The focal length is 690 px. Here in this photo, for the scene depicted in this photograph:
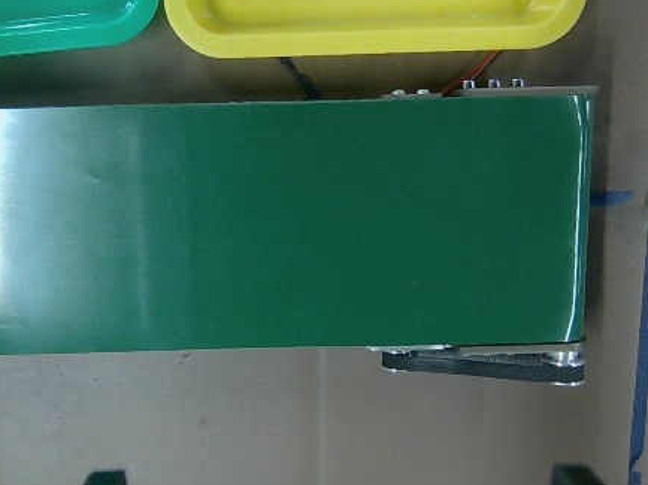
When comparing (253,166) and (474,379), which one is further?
(474,379)

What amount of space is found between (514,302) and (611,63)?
183mm

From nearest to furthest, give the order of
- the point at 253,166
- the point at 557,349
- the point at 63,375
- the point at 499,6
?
the point at 253,166
the point at 557,349
the point at 499,6
the point at 63,375

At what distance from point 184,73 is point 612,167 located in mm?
302

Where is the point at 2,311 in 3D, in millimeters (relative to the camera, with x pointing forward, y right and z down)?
(410, -195, 42)

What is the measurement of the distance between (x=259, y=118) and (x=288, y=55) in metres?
0.062

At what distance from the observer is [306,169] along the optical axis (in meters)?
0.406

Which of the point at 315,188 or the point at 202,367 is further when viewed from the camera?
the point at 202,367

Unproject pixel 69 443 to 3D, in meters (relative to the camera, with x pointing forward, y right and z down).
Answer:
(0.504, -0.188, 0.149)

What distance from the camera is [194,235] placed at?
0.409m

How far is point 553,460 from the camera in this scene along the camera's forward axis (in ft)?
1.729

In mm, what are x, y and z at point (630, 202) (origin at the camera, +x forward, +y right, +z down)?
(494, 214, -28)

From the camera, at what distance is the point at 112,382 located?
49.7 cm

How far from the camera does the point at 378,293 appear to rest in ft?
1.385

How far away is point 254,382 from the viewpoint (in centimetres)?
50.3

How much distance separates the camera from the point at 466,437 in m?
0.520

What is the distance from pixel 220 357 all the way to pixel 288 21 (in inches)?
9.44

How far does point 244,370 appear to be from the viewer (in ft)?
1.643

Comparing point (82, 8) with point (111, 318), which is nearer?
point (111, 318)

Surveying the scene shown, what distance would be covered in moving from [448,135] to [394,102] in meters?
0.037

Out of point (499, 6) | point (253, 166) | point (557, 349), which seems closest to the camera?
point (253, 166)

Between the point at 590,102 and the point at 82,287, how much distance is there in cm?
31.9

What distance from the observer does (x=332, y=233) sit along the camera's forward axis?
0.414m
